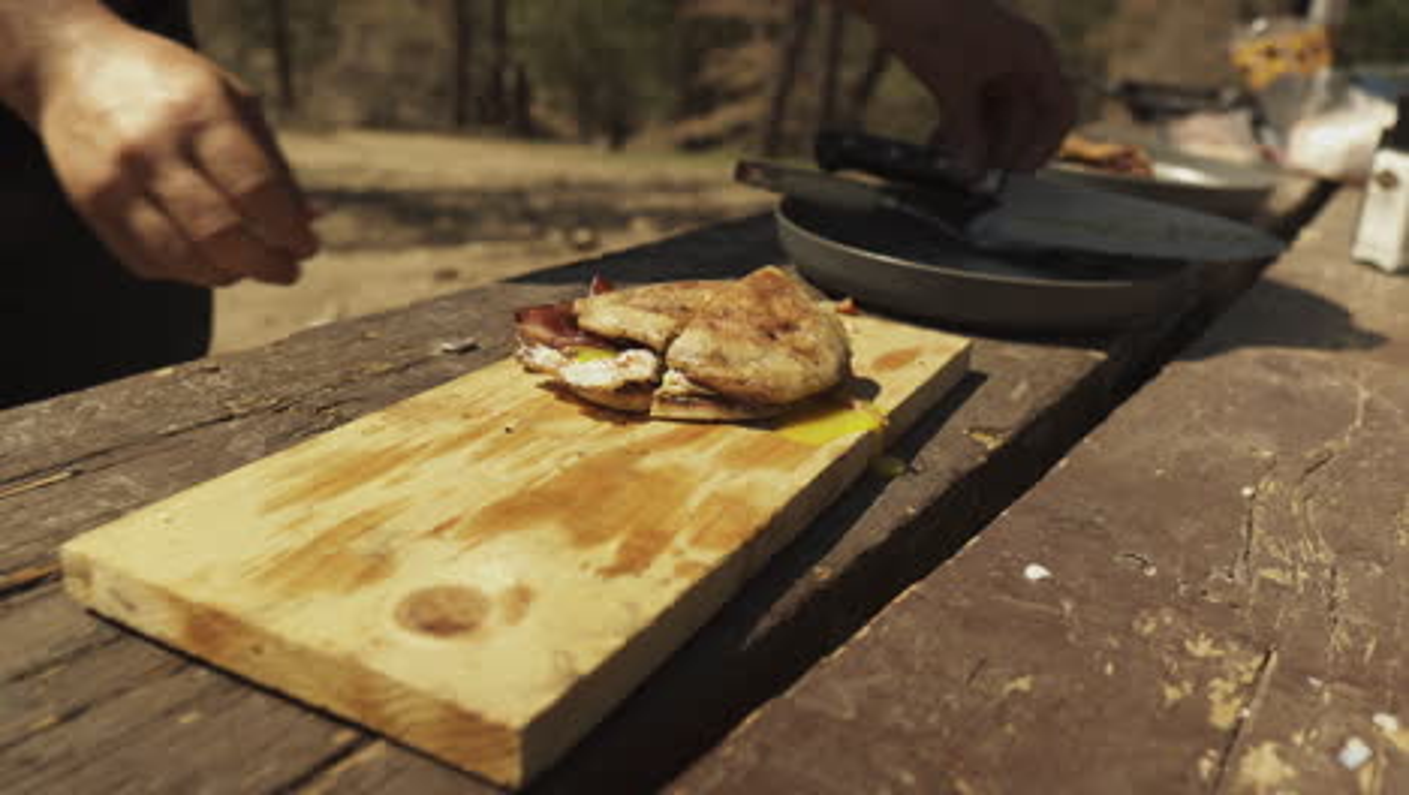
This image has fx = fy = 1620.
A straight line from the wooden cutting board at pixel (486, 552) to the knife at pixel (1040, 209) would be 19.0 inches long.
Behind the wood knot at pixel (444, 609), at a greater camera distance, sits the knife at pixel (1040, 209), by 15.5 inches.
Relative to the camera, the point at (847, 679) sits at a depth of 22.0 inches.
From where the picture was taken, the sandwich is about 26.6 inches away.
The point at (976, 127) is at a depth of 39.2 inches.
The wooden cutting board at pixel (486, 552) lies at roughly 22.4 inches from the camera.
